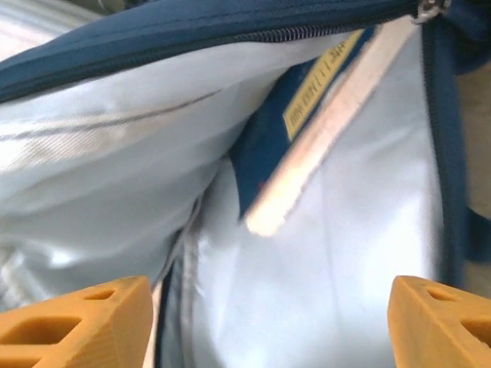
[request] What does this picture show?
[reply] Two orange gripper fingers are in front of an unzipped navy bag with a shiny silvery lining, with a light wooden strip and a dark blue item with a yellow label inside it.
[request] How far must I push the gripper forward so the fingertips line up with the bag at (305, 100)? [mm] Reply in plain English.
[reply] Counting only the direction the gripper points, the bag at (305, 100) is ahead of the jaw tips by 159 millimeters.
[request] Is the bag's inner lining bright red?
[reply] No, it's silvery grey.
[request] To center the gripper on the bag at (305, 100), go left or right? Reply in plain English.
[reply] Relative to the end effector, the bag at (305, 100) falls on the right.
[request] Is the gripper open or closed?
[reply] The gripper is open, with its two fingers well apart.
